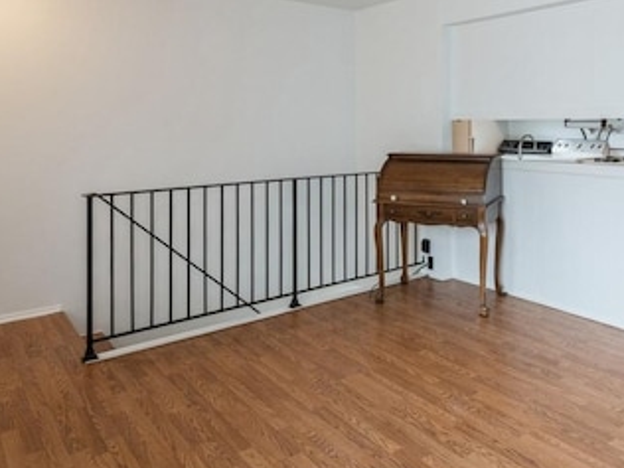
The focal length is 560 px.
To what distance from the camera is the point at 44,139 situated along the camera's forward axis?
4401 millimetres

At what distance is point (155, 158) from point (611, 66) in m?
3.52

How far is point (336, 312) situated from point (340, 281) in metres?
0.91

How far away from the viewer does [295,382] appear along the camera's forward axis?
3262 mm

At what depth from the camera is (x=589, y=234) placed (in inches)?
145

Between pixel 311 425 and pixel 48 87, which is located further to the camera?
pixel 48 87

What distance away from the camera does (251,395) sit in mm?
3152

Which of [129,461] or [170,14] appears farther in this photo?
[170,14]

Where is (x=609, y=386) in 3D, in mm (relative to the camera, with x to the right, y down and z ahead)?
(1584, 816, 2797)

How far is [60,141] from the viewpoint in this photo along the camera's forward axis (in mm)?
4447

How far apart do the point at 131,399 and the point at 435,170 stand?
2405mm

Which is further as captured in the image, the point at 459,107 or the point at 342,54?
the point at 342,54

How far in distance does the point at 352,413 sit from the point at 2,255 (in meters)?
2.83

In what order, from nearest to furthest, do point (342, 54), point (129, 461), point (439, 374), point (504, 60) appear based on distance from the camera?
1. point (129, 461)
2. point (439, 374)
3. point (504, 60)
4. point (342, 54)

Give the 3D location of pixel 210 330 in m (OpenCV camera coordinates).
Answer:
(-0.63, 0.63, 4.15)

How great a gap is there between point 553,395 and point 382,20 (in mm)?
3796

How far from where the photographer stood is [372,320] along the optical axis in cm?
410

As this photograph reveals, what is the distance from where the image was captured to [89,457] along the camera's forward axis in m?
2.75

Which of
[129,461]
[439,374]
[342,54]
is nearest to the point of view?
[129,461]

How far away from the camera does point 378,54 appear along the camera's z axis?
5.28 meters

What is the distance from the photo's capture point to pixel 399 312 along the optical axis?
166 inches

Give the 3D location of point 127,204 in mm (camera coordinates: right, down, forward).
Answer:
(-1340, -259, 4689)

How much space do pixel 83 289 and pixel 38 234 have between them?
51 cm
